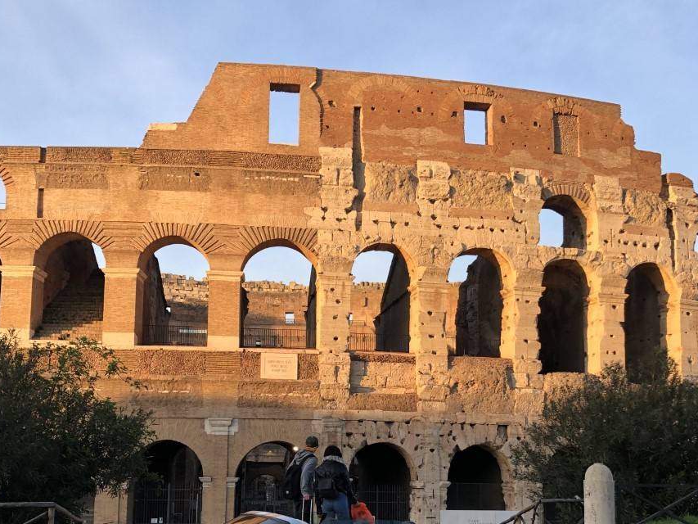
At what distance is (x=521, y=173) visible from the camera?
20453 millimetres

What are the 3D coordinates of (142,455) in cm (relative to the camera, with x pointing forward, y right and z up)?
(1553, -322, -302)

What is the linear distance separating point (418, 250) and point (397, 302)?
4.16m

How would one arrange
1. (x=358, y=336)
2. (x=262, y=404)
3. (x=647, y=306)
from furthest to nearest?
(x=358, y=336)
(x=647, y=306)
(x=262, y=404)

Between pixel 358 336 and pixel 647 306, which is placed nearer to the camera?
pixel 647 306

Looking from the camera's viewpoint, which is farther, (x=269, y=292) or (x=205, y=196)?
(x=269, y=292)

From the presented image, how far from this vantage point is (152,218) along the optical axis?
1905cm

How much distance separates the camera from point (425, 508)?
61.1ft

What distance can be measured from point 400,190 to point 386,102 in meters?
1.84

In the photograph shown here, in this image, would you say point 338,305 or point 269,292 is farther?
point 269,292

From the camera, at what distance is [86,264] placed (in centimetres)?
2326

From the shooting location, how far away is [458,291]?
24.0 m

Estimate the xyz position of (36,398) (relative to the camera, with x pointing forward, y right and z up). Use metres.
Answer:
(13.36, -4.21, -1.83)

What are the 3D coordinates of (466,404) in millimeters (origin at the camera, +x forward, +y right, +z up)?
(19291, 2274, -2740)

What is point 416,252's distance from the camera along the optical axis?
19.6m

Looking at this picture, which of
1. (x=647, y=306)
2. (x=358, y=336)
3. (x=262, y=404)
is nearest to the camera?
(x=262, y=404)

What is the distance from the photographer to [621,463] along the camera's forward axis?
607 inches

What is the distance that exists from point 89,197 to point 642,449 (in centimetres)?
1099

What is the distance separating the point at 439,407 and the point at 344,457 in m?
2.06

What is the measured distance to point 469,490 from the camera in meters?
20.8

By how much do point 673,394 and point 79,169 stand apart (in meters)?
11.6

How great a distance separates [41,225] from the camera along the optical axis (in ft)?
62.1

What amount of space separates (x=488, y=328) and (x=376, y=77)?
661 centimetres
